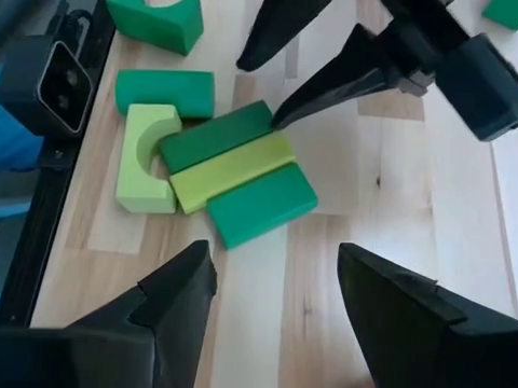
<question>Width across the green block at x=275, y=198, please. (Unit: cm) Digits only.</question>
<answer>3.1</answer>
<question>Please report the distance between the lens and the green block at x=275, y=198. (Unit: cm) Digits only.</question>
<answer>20.6</answer>
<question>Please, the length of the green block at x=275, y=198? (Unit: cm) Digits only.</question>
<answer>6.1</answer>
